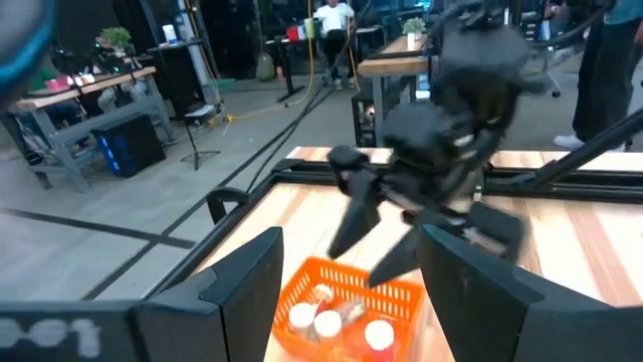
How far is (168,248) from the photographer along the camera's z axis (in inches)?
79.49

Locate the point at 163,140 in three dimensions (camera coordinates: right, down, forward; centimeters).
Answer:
(-182.8, -49.5, 368.7)

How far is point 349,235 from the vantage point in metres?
0.282

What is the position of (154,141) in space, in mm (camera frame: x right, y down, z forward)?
(-1708, -428, 3259)

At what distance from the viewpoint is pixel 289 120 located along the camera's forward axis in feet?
12.643

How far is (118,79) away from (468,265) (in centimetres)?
381.8

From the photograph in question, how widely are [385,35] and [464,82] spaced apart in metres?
3.658

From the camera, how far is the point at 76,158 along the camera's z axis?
3.066 m

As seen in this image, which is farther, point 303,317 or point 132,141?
point 132,141

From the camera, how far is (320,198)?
2.140ft

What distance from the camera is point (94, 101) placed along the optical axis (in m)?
3.069

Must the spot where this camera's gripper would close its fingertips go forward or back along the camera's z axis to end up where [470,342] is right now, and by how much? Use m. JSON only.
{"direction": "back", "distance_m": 0.034}

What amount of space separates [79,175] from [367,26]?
3.259 meters

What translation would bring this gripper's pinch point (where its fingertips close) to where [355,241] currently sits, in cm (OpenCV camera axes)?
(1.8, 3.3, 18.1)

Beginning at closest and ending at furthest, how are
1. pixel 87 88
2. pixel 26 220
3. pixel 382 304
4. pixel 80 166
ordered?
pixel 382 304
pixel 26 220
pixel 87 88
pixel 80 166

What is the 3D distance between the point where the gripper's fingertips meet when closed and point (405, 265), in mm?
157

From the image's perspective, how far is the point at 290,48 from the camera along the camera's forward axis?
4.531 m

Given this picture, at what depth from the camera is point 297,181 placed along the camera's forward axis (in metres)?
0.722

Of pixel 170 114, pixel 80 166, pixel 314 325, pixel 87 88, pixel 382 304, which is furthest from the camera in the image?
pixel 170 114

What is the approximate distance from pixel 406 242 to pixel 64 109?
3.666 m

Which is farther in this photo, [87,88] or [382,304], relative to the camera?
[87,88]

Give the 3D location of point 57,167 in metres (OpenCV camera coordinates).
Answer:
(-2.589, -0.159, 3.130)

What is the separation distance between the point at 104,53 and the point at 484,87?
13.398ft

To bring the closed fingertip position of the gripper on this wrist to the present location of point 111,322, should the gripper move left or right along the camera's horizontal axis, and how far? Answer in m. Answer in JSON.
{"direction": "left", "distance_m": 0.033}

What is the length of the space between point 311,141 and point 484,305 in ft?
10.253

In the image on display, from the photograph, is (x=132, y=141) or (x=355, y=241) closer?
(x=355, y=241)

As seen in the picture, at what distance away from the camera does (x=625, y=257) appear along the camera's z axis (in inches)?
16.21
